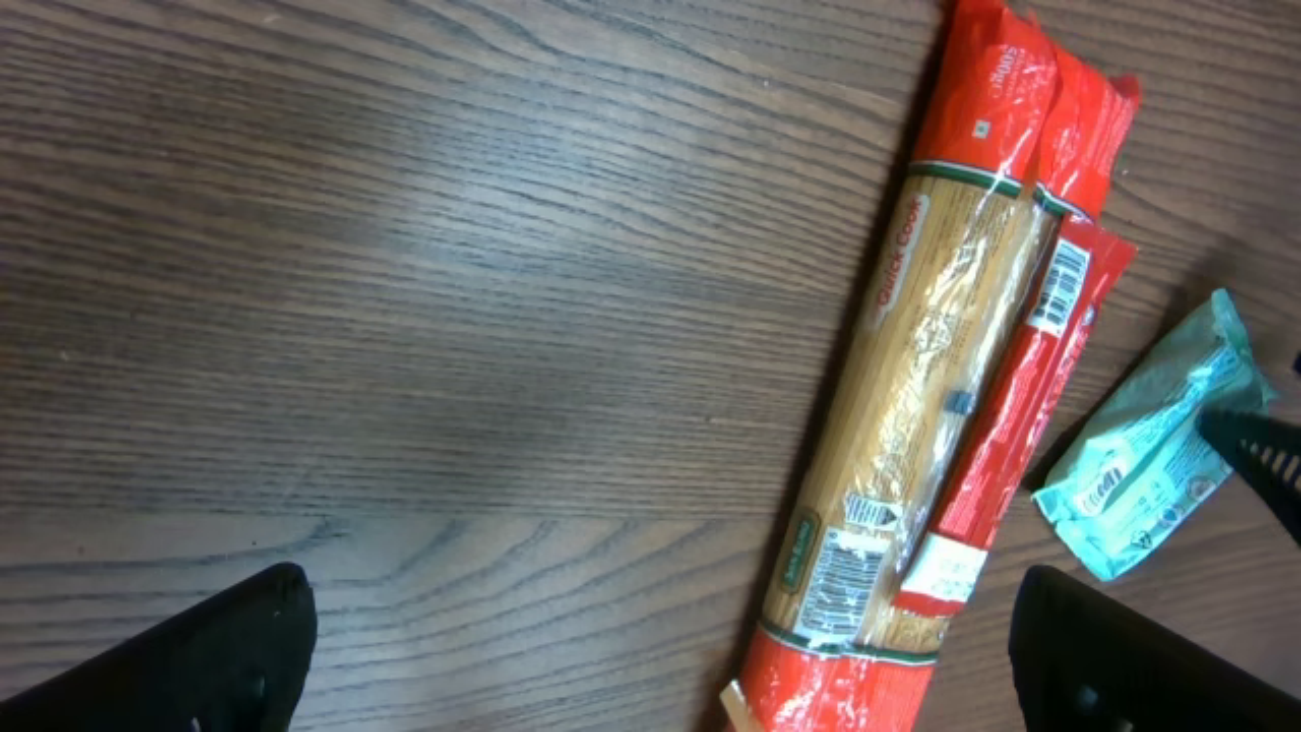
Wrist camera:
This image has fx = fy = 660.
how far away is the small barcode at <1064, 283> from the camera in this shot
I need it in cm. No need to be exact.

approximately 24 centimetres

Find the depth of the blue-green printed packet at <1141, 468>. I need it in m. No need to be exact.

approximately 0.31 metres

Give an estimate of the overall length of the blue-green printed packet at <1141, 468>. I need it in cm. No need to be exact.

approximately 12 centimetres

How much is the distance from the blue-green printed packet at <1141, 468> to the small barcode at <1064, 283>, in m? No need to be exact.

approximately 0.13 metres

